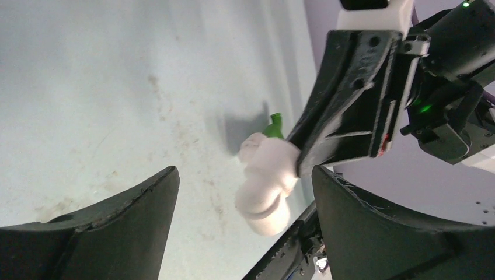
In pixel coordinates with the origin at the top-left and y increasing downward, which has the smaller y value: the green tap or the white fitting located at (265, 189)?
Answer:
The green tap
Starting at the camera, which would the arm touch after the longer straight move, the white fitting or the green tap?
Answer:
The green tap
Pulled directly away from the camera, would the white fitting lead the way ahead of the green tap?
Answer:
No
